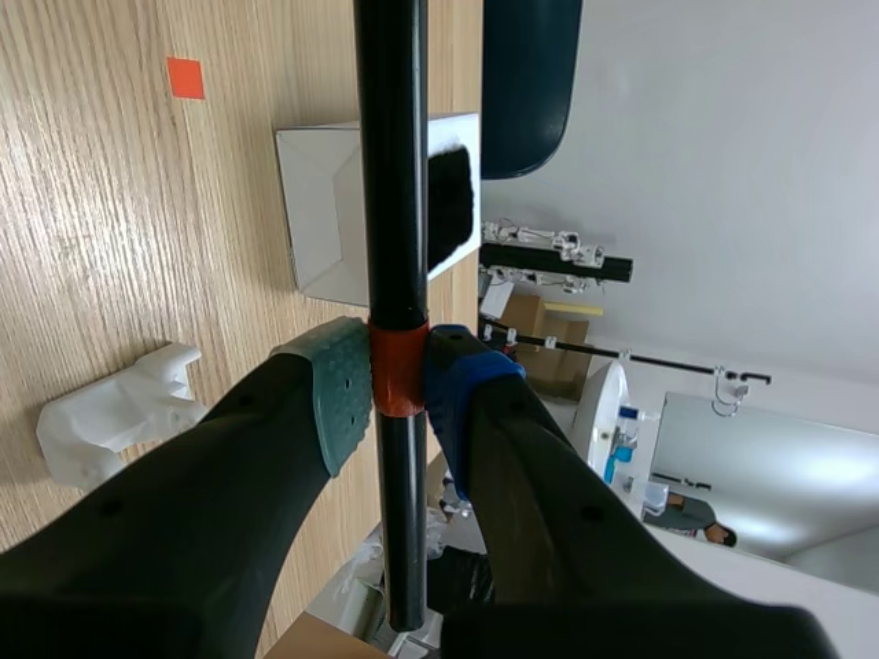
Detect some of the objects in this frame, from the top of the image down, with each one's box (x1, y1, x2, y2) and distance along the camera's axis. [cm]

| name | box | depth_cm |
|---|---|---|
| dark blue chair | [481, 0, 582, 180] | 61.9 |
| red square sticker | [168, 58, 205, 99] | 28.1 |
| white box | [276, 114, 481, 306] | 33.7 |
| cardboard box | [516, 316, 591, 402] | 256.8 |
| white plastic part | [37, 343, 207, 492] | 23.9 |

